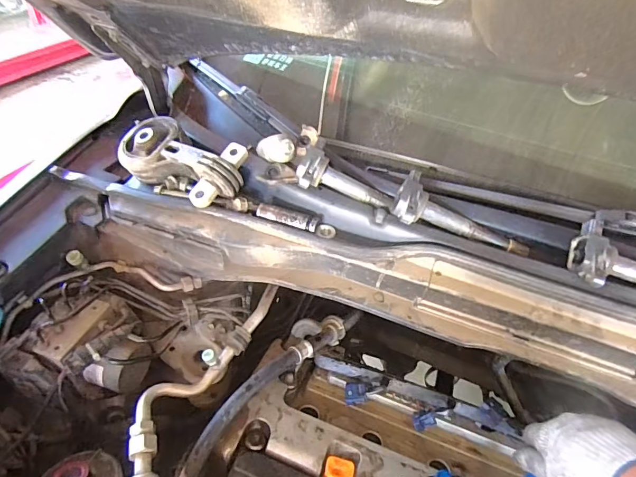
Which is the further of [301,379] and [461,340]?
[301,379]

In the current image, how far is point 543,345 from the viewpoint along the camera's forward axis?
49.0 cm

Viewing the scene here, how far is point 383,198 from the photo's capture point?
1.706 feet

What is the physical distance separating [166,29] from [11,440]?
1.729 ft

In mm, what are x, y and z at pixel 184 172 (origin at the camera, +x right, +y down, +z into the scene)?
(-189, -94, 572)

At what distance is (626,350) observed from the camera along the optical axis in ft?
1.44

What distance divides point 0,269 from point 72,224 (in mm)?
101

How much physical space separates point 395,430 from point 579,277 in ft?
1.06

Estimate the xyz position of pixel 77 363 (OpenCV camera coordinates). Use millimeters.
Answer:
(-280, 145, 472)

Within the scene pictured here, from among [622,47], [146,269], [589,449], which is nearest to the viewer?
[622,47]

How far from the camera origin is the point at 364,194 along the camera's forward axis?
0.52 m

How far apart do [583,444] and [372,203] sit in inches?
13.28

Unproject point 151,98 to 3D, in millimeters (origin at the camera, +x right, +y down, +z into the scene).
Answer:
(-265, -224, 647)

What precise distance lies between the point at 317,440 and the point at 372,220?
0.29 meters

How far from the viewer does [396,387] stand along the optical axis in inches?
23.09

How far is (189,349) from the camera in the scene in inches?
23.98

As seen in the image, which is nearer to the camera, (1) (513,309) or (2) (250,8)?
(2) (250,8)

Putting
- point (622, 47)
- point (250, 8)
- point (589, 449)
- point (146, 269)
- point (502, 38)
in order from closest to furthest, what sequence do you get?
point (622, 47)
point (502, 38)
point (250, 8)
point (589, 449)
point (146, 269)

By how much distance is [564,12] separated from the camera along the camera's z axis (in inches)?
10.64

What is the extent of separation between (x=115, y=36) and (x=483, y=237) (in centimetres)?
53.5

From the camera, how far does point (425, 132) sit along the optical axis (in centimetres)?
58.3

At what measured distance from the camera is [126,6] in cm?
45.2

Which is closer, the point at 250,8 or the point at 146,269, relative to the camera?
the point at 250,8
